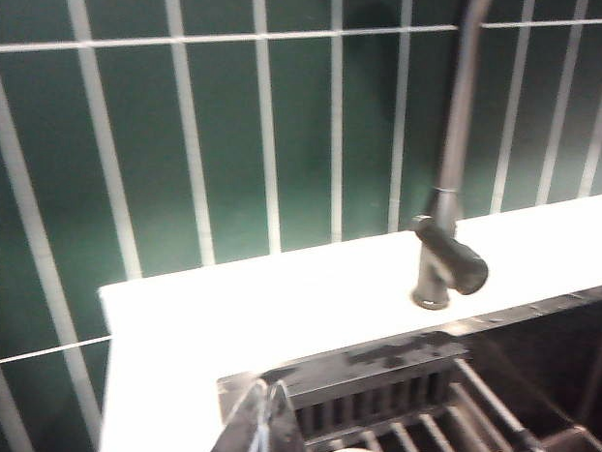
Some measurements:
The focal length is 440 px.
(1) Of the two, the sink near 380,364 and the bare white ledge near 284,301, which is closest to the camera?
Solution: The sink
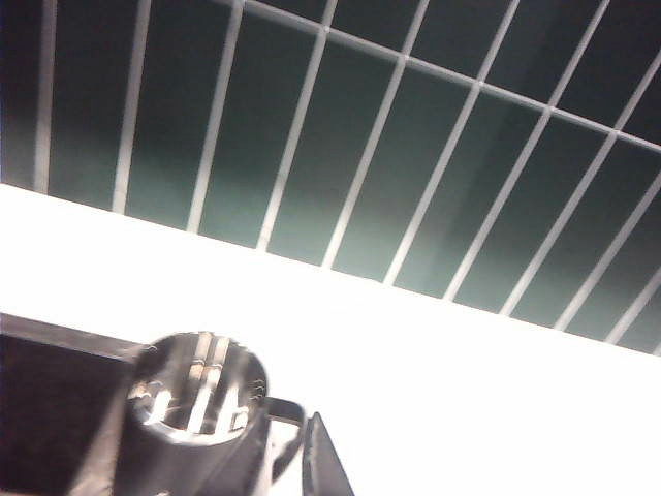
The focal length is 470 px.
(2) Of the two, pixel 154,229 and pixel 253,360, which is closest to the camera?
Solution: Pixel 253,360
